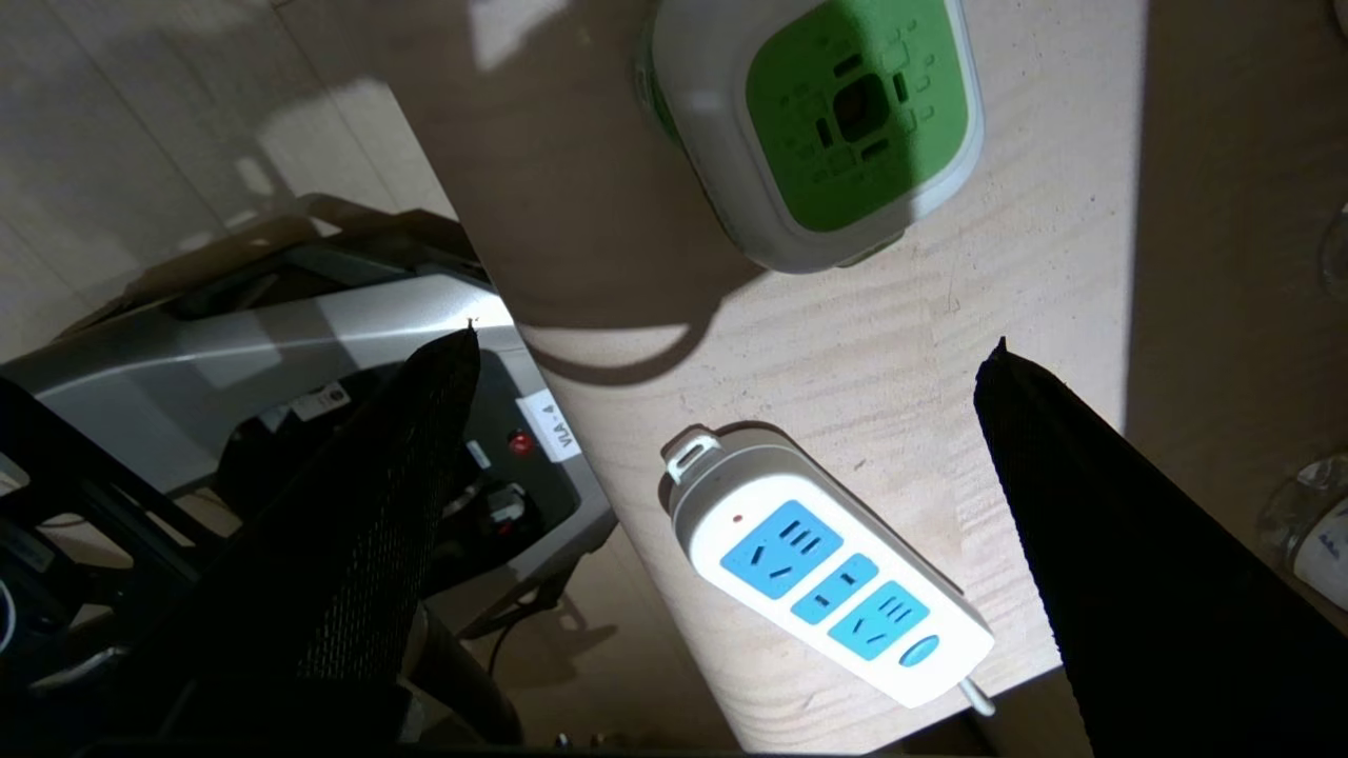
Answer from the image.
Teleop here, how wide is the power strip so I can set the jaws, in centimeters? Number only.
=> 5.4
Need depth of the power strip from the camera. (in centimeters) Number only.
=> 23.1
